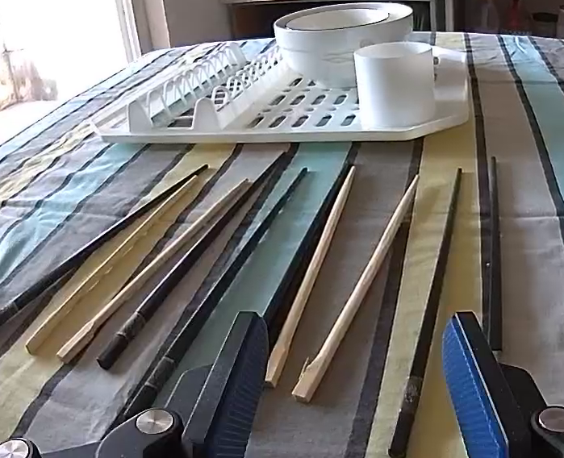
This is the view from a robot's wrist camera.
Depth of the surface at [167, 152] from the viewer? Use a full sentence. From the look of it, the surface at [167, 152] is 44.9 cm from the camera.
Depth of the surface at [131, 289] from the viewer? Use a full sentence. From the look of it, the surface at [131, 289] is 28.1 cm from the camera.
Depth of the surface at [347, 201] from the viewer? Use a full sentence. From the look of it, the surface at [347, 201] is 33.2 cm from the camera.
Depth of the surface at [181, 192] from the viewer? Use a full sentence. From the look of it, the surface at [181, 192] is 37.6 cm from the camera.
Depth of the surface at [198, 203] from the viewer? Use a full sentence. From the look of it, the surface at [198, 203] is 36.3 cm from the camera.
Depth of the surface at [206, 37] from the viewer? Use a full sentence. From the look of it, the surface at [206, 37] is 152.1 cm from the camera.
